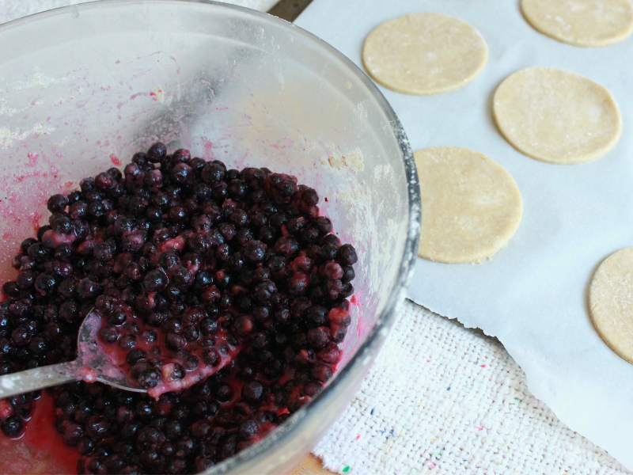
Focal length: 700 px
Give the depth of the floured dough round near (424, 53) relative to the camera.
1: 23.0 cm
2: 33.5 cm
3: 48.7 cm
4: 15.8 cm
3

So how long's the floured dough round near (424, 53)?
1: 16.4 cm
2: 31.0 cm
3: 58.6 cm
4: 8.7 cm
4

